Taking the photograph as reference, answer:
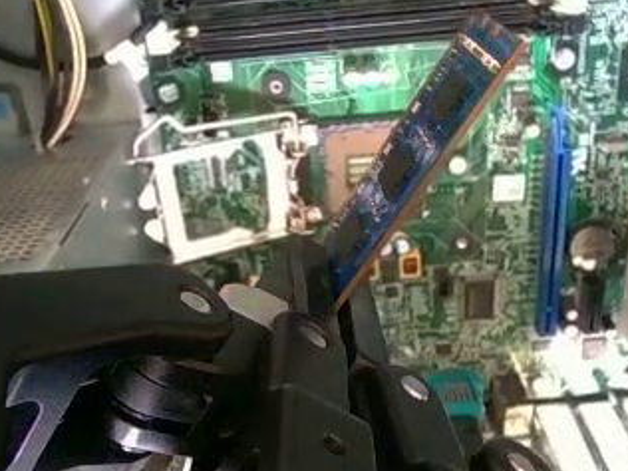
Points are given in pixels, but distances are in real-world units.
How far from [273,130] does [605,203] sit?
0.479ft

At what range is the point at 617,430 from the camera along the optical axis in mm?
363

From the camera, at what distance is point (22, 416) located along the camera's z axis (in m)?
0.087

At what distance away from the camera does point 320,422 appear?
0.307ft

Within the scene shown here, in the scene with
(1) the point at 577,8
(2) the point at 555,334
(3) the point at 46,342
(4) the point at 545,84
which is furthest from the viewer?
(2) the point at 555,334

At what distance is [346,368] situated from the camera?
0.117m

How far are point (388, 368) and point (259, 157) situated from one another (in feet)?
0.715

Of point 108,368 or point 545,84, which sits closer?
point 108,368

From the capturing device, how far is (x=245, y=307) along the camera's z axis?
128 millimetres

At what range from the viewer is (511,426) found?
358 millimetres

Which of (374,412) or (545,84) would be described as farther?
(545,84)

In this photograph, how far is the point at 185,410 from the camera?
4.18 inches

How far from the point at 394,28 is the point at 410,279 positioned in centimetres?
11.1

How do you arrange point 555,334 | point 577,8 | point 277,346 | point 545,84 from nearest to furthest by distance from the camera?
1. point 277,346
2. point 577,8
3. point 545,84
4. point 555,334

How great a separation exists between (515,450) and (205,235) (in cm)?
23.3

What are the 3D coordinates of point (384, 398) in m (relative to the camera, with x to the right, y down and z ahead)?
(0.010, 0.024, 0.115)

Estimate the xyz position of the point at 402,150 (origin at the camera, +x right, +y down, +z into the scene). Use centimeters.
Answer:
(1.6, -1.5, 14.7)

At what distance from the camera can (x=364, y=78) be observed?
1.048ft

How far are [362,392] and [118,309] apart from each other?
1.64 inches

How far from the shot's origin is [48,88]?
31.2 cm

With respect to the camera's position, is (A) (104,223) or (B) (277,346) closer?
(B) (277,346)

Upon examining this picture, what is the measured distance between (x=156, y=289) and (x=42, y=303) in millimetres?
19

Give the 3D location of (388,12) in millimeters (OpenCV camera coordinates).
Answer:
(28, -83, 306)
